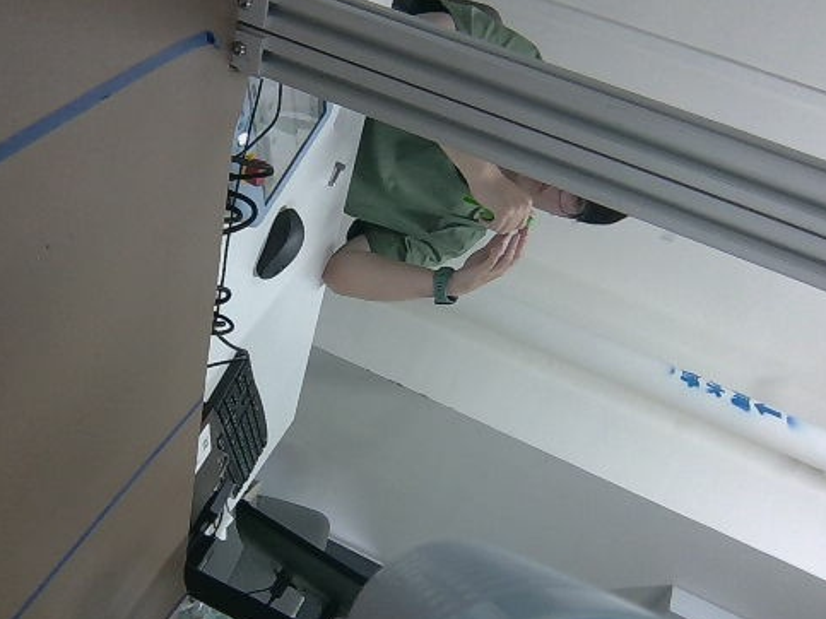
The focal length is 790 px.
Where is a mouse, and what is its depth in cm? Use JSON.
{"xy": [286, 233], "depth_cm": 111.5}
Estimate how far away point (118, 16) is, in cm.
41.4
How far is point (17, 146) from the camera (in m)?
0.383
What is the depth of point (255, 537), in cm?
109.3
